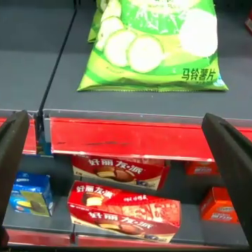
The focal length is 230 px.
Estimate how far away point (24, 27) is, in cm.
39.5
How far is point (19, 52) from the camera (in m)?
0.341
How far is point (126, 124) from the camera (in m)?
0.246
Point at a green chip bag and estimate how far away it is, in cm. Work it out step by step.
Location: (150, 45)
Edge pixels: (94, 45), (217, 45)
Size in pixels = 217 − 94 = 123 px
Physical size ≈ 13.3 cm
Depth = focal length × physical size / size in pixels = 230 × 13.3 / 123 = 24.9 cm
